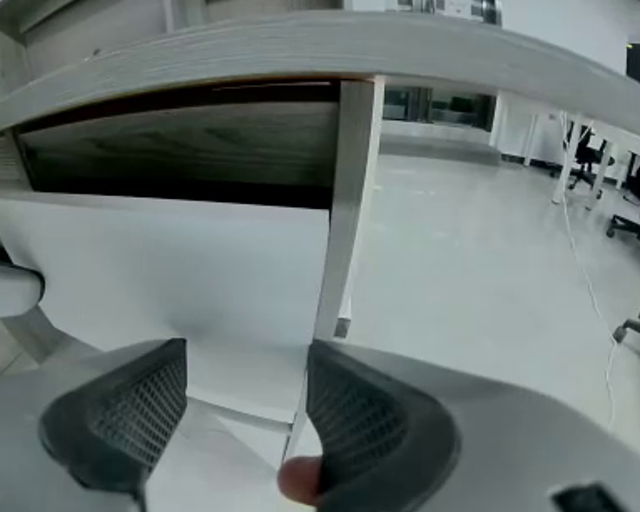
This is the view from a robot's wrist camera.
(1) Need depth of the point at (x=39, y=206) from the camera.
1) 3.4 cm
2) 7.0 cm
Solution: 2
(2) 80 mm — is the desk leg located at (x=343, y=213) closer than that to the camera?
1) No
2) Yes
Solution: 1
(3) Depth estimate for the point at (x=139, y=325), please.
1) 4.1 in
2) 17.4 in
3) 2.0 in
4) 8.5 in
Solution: 1
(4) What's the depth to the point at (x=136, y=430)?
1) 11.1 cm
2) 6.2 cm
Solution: 2
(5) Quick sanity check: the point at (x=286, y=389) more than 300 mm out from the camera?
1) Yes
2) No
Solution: 2
